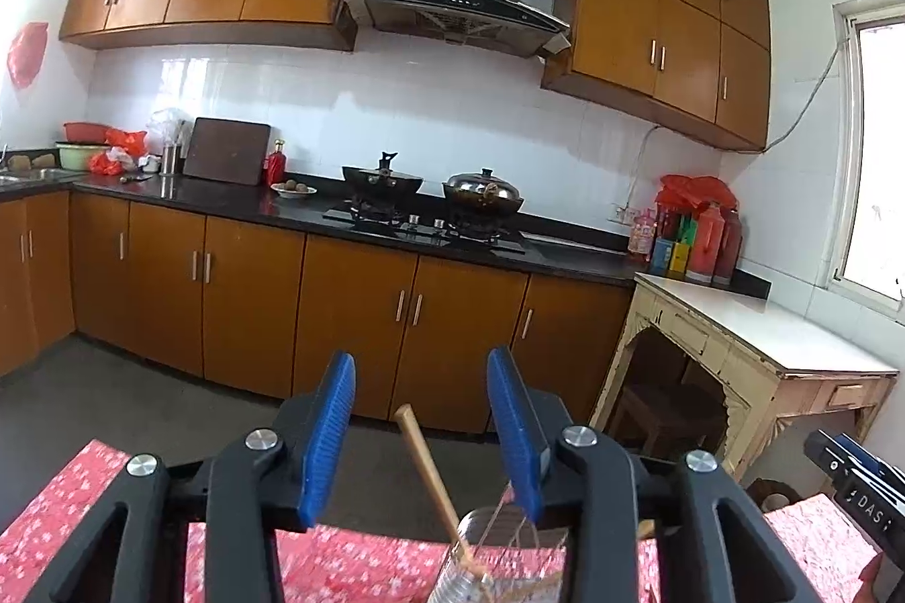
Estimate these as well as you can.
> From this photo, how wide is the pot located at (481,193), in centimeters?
17.1
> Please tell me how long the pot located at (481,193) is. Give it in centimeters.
27.2
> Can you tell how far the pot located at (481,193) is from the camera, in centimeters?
143.1
